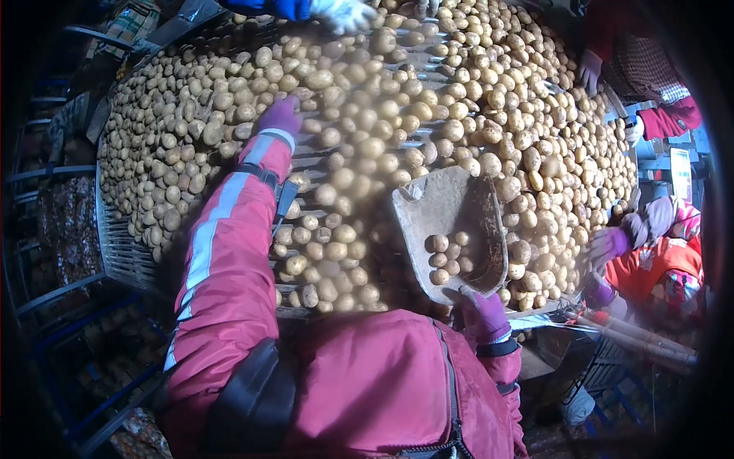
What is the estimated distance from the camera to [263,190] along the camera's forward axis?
0.333 meters

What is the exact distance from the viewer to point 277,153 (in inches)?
14.94

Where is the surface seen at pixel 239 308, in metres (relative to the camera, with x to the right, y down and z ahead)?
(-0.118, 0.074, 0.198)

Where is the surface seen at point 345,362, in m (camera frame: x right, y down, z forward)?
(-0.014, 0.118, 0.190)

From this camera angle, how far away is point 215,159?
0.505m

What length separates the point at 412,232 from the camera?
41.8cm

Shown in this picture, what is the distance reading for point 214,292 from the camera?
0.642 feet

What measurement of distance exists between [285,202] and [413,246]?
241mm

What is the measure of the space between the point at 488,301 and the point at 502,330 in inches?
2.42

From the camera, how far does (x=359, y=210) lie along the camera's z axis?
1.603ft

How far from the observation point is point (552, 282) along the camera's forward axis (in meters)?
0.442

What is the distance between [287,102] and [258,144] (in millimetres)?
141

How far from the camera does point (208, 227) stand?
0.240 metres

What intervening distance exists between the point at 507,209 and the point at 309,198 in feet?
1.435

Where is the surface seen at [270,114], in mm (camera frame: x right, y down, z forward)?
(-182, -238, 406)

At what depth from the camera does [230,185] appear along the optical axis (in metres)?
0.298

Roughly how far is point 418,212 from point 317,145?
279mm
